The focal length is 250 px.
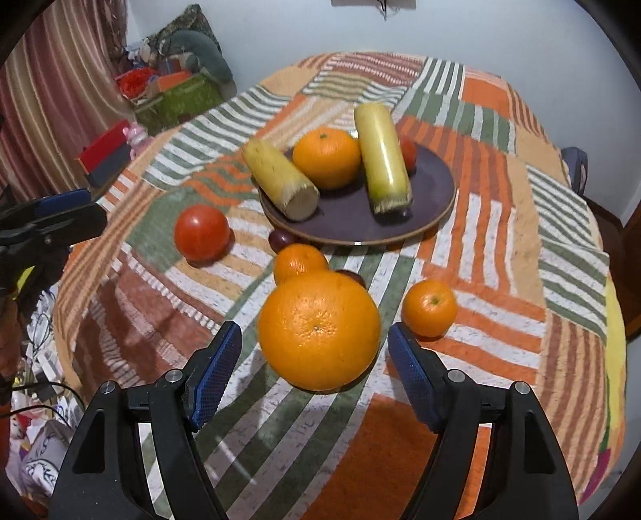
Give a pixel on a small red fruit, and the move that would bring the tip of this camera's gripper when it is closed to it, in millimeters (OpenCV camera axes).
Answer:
(409, 154), offset (93, -146, 86)

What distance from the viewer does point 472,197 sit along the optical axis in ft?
0.663

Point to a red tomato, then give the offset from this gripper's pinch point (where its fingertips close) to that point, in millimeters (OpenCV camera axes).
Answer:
(201, 233), offset (-89, -61, 50)

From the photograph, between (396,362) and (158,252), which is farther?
(158,252)

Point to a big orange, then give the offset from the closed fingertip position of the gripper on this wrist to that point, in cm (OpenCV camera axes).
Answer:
[319,330], offset (0.1, -0.8, -2.3)

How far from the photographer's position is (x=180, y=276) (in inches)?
7.61

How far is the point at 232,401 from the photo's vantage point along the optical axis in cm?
12.0

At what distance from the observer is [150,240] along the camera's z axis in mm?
212

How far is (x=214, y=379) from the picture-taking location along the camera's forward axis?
0.078 meters

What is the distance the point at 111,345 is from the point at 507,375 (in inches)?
11.52

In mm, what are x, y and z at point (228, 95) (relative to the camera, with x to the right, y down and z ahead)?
(-581, -1171, 1336)

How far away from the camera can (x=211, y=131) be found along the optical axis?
1.140 feet

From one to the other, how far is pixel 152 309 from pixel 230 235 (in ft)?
0.315

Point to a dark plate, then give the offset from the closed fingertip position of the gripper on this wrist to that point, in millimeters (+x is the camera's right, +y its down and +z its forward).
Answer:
(433, 192), offset (110, -104, 76)

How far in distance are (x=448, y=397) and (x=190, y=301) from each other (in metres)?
0.178

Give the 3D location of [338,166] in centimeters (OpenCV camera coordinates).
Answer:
(2.2, -8.6, 20.4)

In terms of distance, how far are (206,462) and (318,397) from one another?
2.91 inches

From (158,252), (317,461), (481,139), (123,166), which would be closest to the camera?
(317,461)

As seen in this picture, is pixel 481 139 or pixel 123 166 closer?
pixel 481 139

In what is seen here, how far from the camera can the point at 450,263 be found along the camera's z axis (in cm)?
16.5

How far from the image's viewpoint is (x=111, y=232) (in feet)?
0.895
